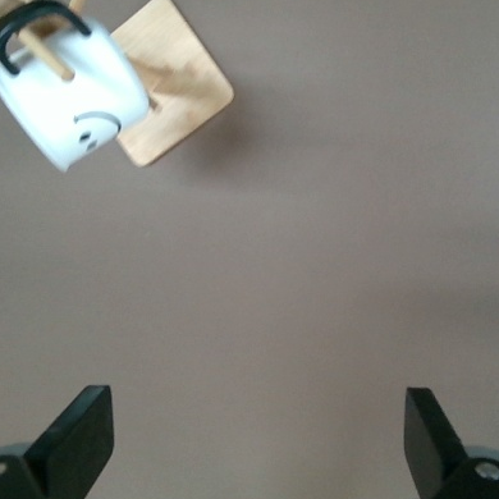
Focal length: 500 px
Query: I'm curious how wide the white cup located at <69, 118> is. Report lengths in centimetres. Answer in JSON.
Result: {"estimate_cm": 8.7}
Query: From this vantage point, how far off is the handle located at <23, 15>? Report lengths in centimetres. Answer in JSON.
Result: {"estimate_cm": 32.6}
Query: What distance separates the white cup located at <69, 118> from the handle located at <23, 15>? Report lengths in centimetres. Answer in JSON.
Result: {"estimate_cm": 7.0}
